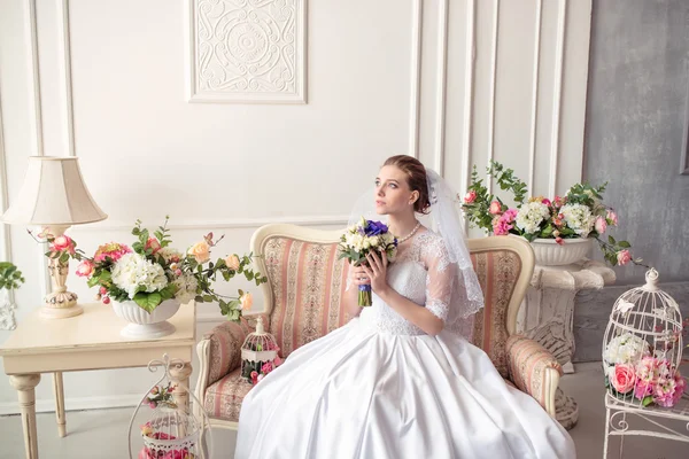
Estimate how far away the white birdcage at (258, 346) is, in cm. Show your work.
Edge pixels: (259, 316), (259, 380)
Physical size ~ 28.8 cm
Apparent size = 380 - 316 = 64 px
Focal length ~ 670 px
Distance from the camera = focal length * physical size / apparent size = 670 * 28.8 / 64 = 301.5 cm
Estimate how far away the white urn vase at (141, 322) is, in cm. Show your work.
Edge pixels: (112, 307), (180, 305)
Physical size ~ 29.6 cm
Apparent size = sqrt((180 - 112)**2 + (307 - 305)**2) = 68 px
Distance from the camera = focal length * physical size / apparent size = 670 * 29.6 / 68 = 291.6 cm
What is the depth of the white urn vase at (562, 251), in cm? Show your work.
Edge pixels: (530, 245), (592, 243)
Physical size ~ 34.3 cm
Apparent size = sqrt((592 - 530)**2 + (245 - 243)**2) = 62 px
Distance from the camera = focal length * physical size / apparent size = 670 * 34.3 / 62 = 370.7 cm
